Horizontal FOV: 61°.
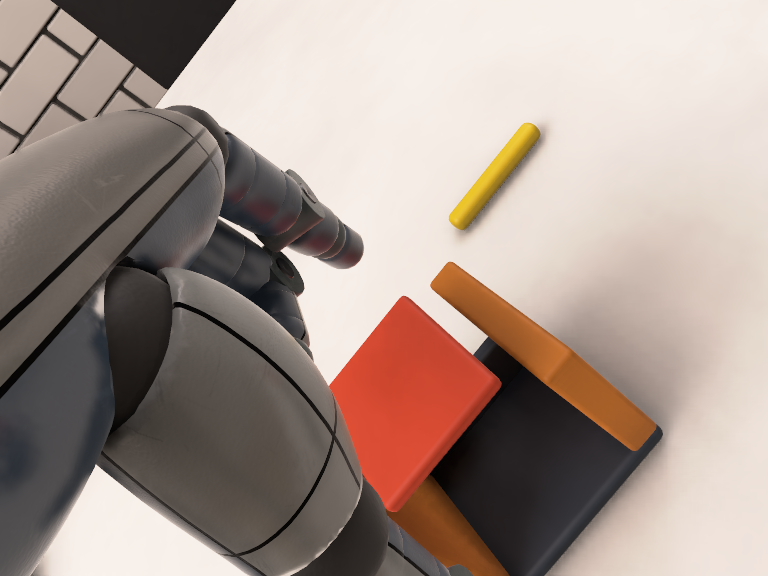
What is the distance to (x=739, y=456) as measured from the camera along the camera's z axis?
218 millimetres

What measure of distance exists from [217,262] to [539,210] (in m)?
0.219

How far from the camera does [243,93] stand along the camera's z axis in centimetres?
71.0

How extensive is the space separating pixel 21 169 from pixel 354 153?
41.3 cm

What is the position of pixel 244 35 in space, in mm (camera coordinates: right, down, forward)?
(-173, -313, 809)

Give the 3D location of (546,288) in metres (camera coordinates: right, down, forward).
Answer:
(0.076, 0.000, 0.306)

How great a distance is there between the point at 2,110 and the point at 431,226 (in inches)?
80.16

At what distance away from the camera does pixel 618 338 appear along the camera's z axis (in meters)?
0.269

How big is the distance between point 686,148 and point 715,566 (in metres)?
0.175

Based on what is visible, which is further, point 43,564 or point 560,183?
point 43,564

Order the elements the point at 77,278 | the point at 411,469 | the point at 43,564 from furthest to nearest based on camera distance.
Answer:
the point at 43,564
the point at 411,469
the point at 77,278

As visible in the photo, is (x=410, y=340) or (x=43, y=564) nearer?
(x=410, y=340)

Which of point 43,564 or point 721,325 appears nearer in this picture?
point 721,325

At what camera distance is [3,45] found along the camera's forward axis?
1903 millimetres

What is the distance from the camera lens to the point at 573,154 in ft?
1.105

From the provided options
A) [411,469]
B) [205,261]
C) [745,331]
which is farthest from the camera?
[745,331]

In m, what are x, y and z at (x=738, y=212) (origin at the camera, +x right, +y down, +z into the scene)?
(0.141, -0.030, 0.261)

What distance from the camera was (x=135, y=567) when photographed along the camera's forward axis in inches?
16.42

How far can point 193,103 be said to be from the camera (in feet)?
2.667

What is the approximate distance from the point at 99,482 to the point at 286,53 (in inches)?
17.67

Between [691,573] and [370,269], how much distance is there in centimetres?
24.4

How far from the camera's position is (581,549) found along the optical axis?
23.8cm

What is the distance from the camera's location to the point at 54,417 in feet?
0.212
